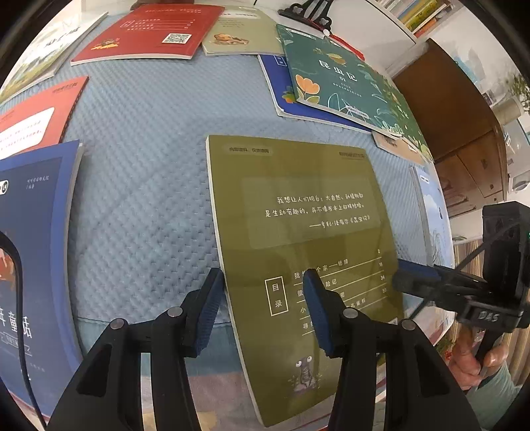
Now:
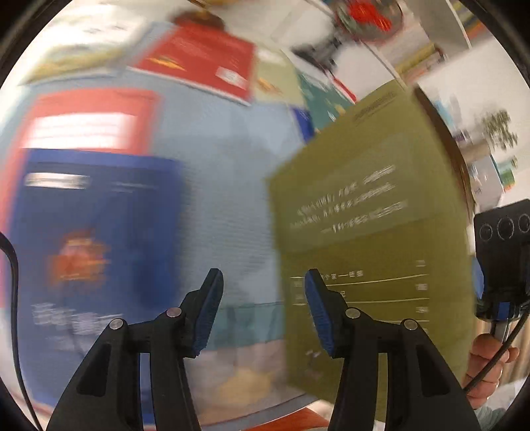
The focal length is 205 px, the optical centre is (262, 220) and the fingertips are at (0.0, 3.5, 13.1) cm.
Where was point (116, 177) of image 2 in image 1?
[26, 174]
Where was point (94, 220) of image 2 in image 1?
[7, 221]
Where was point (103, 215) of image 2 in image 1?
[13, 215]
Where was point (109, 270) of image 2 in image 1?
[15, 270]
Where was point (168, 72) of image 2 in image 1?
[106, 54]
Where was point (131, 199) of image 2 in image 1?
[31, 194]
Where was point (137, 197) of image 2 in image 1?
[36, 190]
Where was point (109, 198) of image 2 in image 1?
[18, 198]
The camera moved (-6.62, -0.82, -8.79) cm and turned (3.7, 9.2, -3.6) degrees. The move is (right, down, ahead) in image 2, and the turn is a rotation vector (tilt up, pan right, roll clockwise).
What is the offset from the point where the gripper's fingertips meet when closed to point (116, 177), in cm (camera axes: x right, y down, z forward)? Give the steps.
In image 1: (26, 174)
Lens distortion: too large to triangulate
Depth by eye: about 12.9 cm
Right of the camera: about -11.6 cm
Down from the camera: about -3.5 cm
From the fingertips = (right, down, depth) - fingertips = (-11.6, -3.5, 12.9) - (0.0, 3.5, 13.1) = (-11.6, -7.0, -0.2) cm
Is that point where the fingertips would close? no
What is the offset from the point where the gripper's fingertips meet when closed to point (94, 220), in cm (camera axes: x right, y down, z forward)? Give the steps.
In image 1: (7, 221)
Lens distortion: too large to triangulate
Depth by eye: about 11.3 cm
Right of the camera: about -12.4 cm
Down from the camera: about 0.0 cm
From the fingertips = (right, down, depth) - fingertips = (-12.4, 0.0, 11.3) - (0.0, 3.5, 13.1) = (-12.4, -3.5, -1.8) cm
Is that point where the fingertips would close? no
